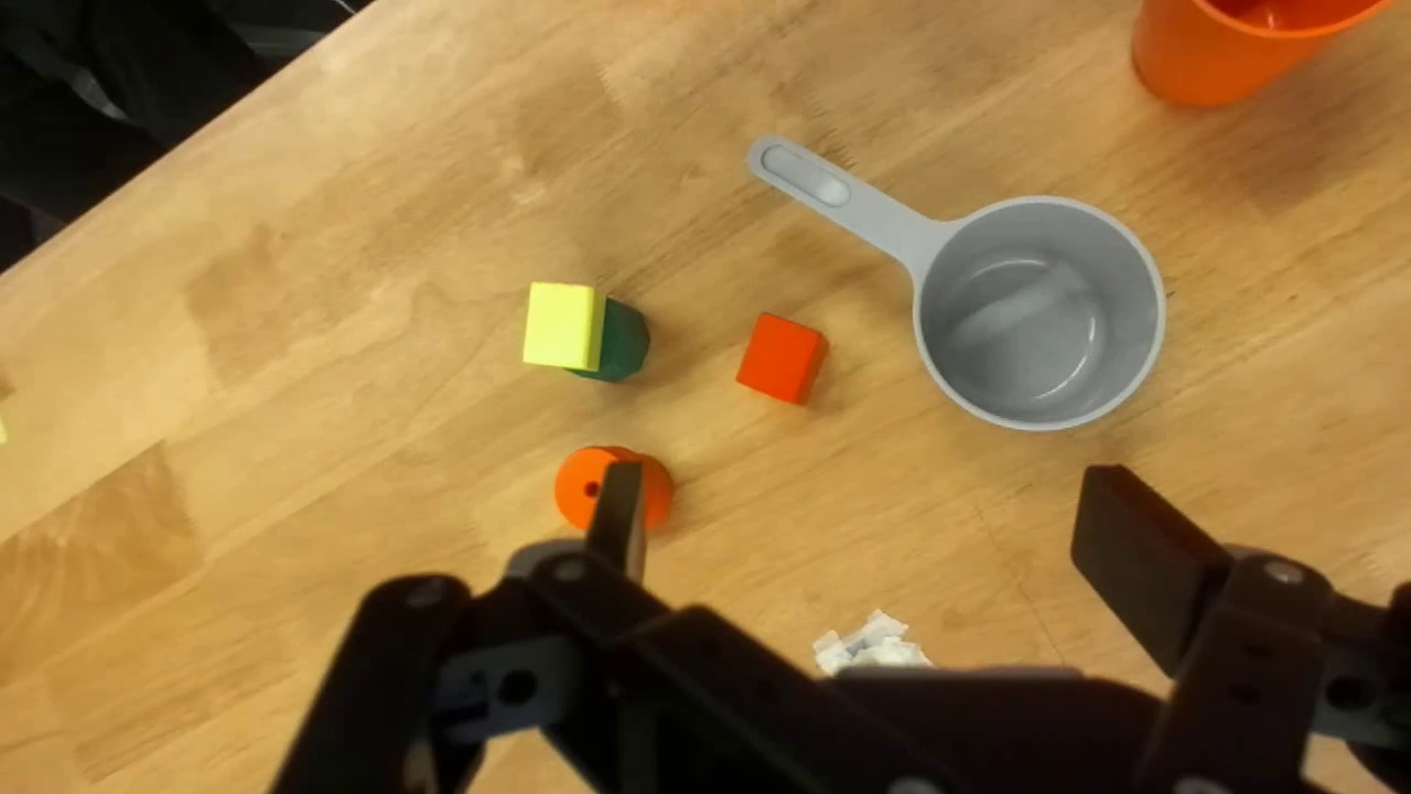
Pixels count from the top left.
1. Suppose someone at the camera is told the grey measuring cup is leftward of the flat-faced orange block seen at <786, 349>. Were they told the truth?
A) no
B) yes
A) no
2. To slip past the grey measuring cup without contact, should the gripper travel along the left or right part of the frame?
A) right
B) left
B) left
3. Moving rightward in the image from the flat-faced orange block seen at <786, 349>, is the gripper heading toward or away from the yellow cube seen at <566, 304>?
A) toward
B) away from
B) away from
